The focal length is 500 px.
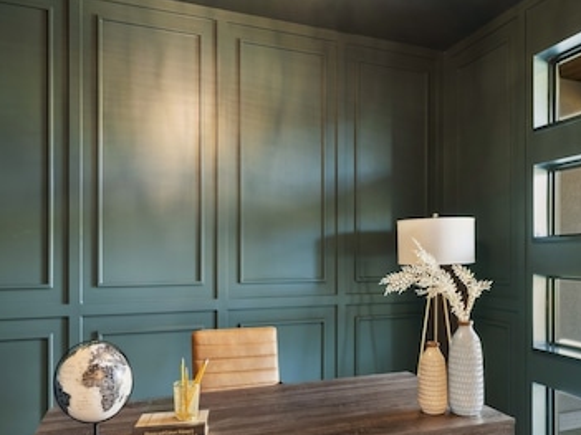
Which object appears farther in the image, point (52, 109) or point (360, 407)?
point (52, 109)

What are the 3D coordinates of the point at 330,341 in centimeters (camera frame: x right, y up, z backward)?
(27, -81, -319)

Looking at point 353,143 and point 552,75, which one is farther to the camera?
point 353,143

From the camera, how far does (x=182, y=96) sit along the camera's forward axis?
3.06 meters

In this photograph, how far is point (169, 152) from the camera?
302 cm

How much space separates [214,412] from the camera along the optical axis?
5.40 feet

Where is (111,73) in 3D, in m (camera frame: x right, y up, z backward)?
(-0.95, 0.77, -2.96)

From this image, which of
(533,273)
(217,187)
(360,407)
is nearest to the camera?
(360,407)

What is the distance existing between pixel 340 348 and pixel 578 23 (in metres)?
2.27

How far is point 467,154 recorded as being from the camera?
10.7 feet

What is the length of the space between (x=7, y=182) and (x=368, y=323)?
7.24ft

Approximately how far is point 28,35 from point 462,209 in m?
2.68

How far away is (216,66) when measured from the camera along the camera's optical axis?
3127 millimetres

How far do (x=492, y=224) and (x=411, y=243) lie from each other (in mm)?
646

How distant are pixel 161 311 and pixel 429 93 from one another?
231 cm

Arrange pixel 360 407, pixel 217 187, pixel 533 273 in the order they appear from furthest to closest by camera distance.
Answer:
pixel 217 187 → pixel 533 273 → pixel 360 407

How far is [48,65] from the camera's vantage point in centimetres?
288

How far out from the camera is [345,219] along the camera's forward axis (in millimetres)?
3303

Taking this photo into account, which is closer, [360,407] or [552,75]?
[360,407]

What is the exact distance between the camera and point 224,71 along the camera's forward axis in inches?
124

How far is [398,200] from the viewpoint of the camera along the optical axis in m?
3.42

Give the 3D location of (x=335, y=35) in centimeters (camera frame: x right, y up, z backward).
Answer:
(31, 117, -336)

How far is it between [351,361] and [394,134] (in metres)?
1.58
